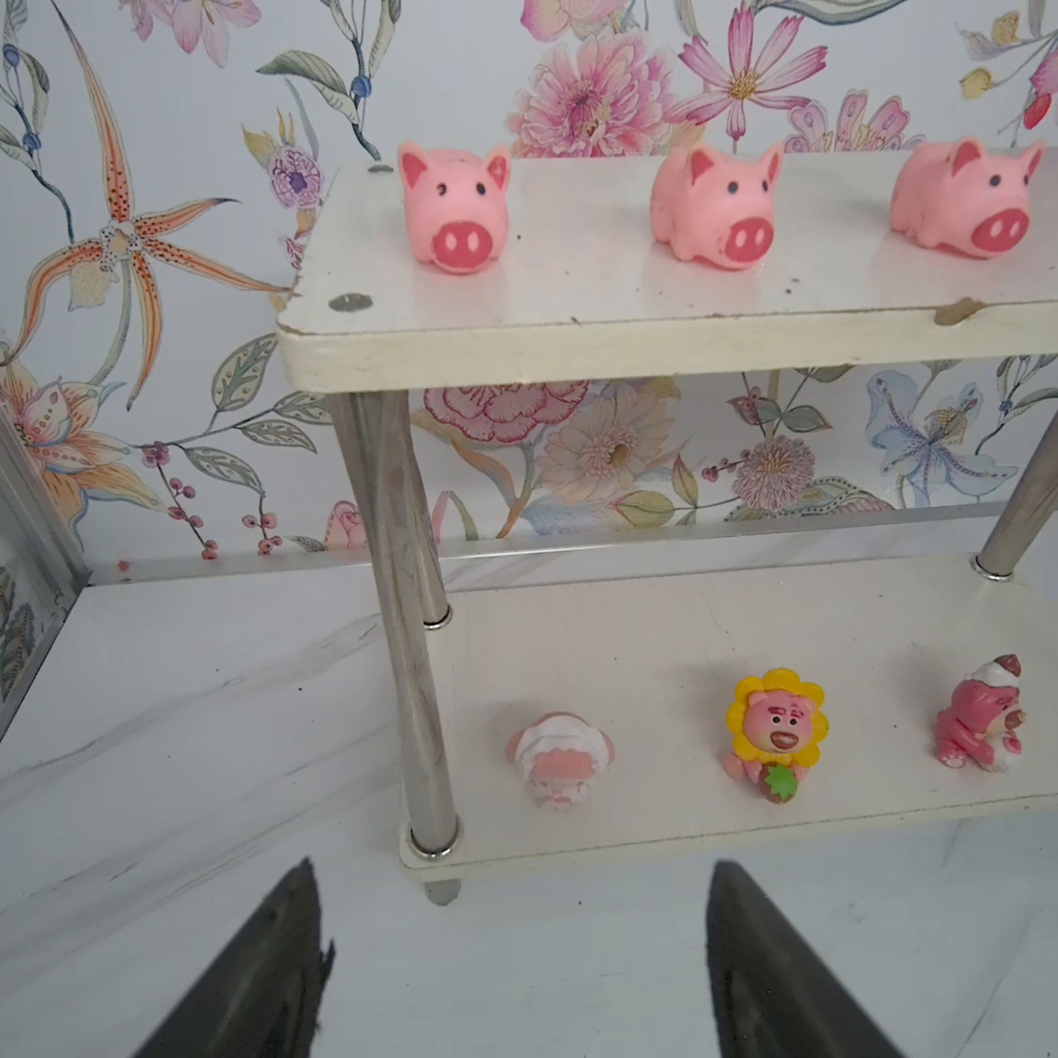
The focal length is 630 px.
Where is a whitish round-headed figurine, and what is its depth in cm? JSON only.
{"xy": [558, 751], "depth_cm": 33.4}
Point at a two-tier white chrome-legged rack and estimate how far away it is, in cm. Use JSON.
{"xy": [639, 650], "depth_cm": 45.4}
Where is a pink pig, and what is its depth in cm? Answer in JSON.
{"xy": [963, 188], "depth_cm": 19.2}
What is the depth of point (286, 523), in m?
0.633
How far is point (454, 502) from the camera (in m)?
0.644
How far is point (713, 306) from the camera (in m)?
0.171
